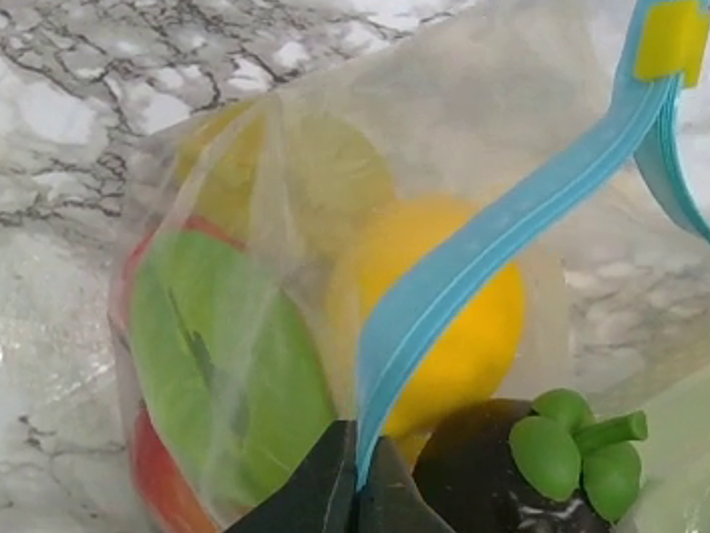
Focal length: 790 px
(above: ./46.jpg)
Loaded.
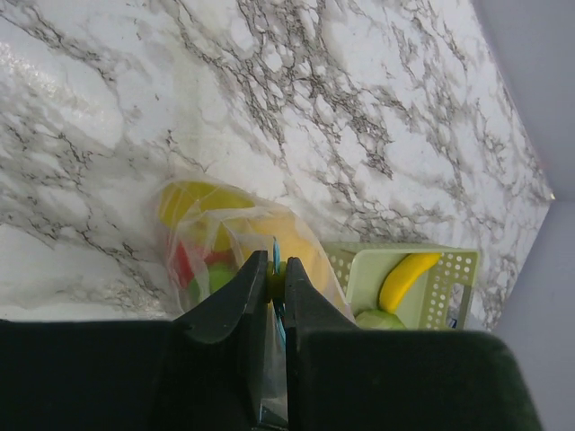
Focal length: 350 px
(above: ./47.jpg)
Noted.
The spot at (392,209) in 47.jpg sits 55.5 cm from the camera.
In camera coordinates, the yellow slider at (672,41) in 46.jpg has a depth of 14.2 cm.
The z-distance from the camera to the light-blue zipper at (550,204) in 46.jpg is 13.0 cm.
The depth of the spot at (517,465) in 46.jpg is 21.0 cm.
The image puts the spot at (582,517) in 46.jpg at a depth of 20.5 cm.
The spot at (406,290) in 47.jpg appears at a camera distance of 54.7 cm.
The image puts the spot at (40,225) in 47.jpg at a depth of 30.2 cm.
